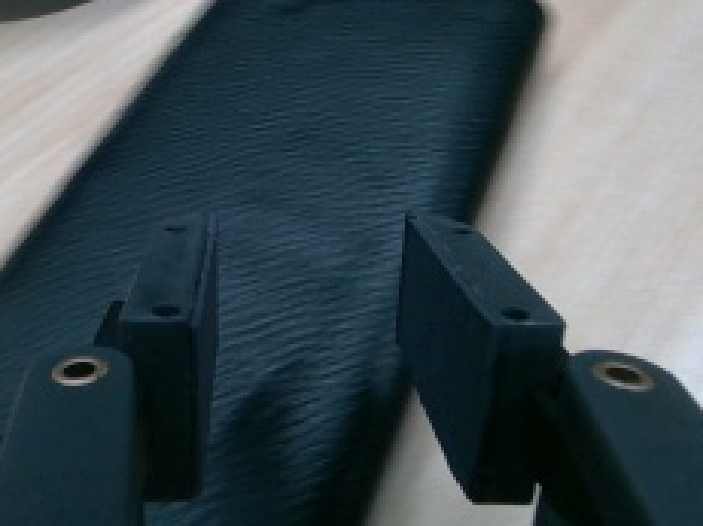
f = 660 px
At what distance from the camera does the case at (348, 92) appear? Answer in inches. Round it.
7 in
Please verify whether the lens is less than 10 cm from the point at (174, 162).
Nope
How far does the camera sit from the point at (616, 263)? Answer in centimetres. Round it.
16 cm
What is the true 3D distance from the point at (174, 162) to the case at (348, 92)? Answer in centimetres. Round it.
5 cm
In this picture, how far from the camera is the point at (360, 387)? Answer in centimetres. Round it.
13 cm
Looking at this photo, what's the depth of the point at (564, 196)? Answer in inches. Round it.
7 in
